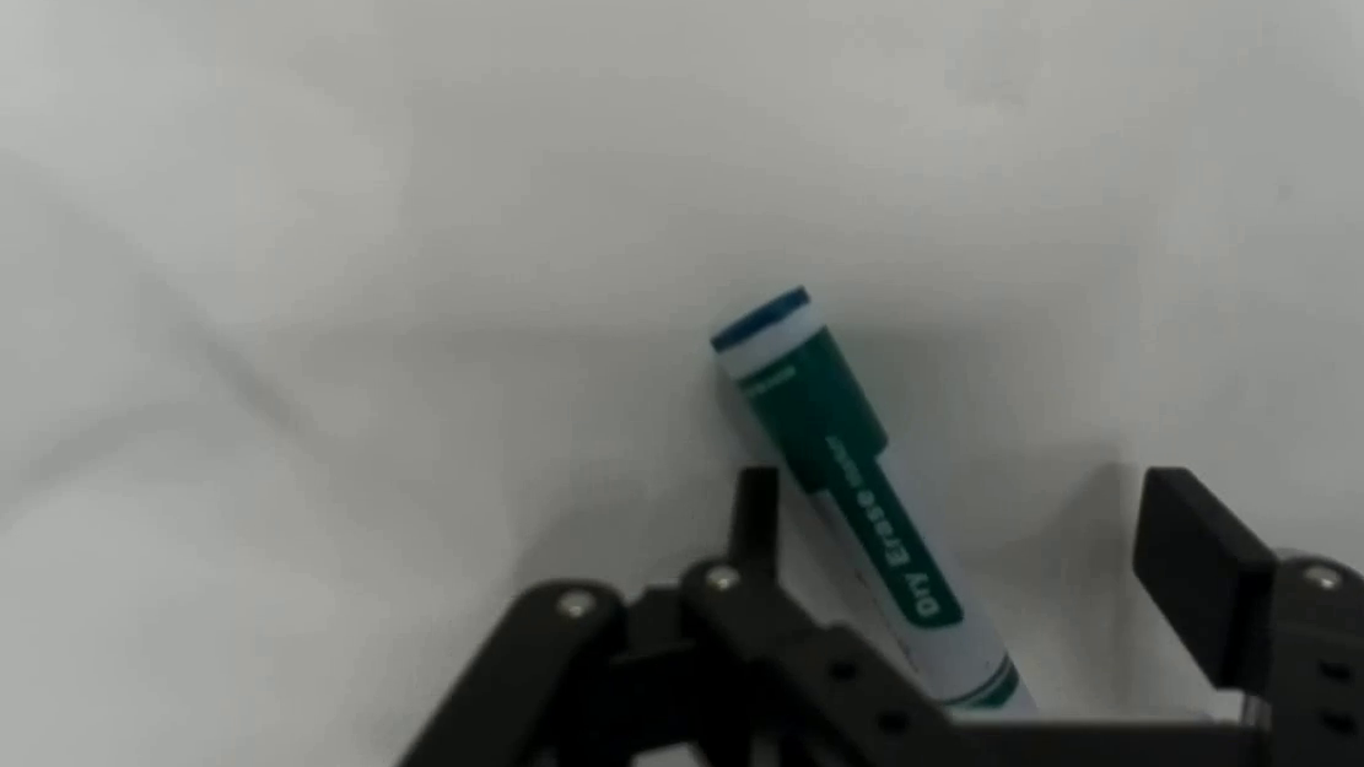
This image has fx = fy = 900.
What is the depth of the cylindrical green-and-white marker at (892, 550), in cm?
16.0
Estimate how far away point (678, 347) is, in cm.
17.2
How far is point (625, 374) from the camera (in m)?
0.17
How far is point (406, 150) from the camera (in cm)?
16.5
